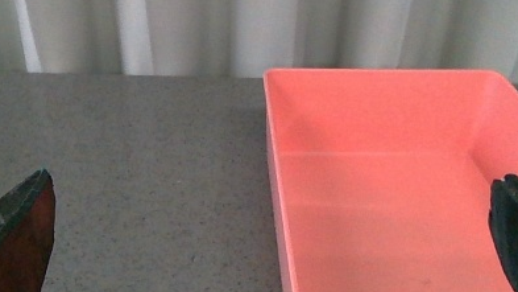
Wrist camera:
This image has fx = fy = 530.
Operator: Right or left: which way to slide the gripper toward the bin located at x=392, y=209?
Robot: Right
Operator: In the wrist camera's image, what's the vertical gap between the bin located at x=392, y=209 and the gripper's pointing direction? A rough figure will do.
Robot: 29 centimeters down
